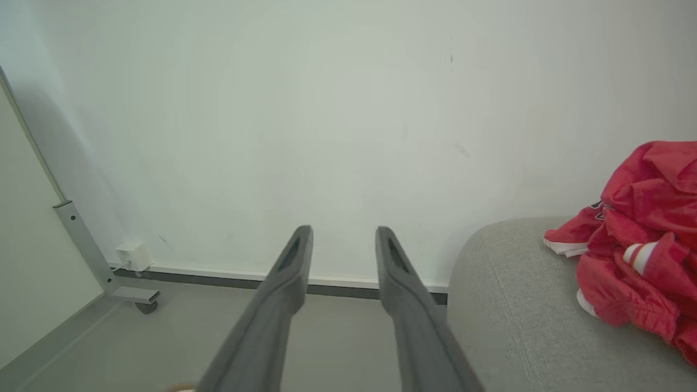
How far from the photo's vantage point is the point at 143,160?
2.375ft

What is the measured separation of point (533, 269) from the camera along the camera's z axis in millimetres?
327

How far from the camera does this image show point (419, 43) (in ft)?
1.570

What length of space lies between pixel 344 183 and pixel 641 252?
0.493 meters

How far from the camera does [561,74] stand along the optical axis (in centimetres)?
45.2

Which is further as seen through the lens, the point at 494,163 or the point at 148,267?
the point at 148,267

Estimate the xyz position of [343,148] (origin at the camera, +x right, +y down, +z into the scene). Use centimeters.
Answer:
(-0.9, -10.2, 59.1)

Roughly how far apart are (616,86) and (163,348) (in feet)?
3.715

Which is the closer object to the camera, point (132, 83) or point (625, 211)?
point (625, 211)

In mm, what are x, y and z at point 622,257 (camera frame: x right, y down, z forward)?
(244, 55, 225)

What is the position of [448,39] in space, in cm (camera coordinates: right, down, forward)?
(17.9, -27.6, 46.7)

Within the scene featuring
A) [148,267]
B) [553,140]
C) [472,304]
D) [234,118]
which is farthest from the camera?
[148,267]

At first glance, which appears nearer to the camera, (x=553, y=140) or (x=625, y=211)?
(x=625, y=211)

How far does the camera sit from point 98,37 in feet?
1.984

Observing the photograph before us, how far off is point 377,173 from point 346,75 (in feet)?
0.704

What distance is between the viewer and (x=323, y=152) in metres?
0.604

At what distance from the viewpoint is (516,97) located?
48.2 cm

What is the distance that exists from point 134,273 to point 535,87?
1.243m

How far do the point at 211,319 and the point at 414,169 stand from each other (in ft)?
2.246

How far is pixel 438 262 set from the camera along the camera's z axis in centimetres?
66.7

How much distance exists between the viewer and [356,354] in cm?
59.7

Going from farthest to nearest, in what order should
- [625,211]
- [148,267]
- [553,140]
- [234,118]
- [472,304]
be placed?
1. [148,267]
2. [234,118]
3. [553,140]
4. [472,304]
5. [625,211]

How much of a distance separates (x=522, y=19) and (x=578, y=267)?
40.5cm
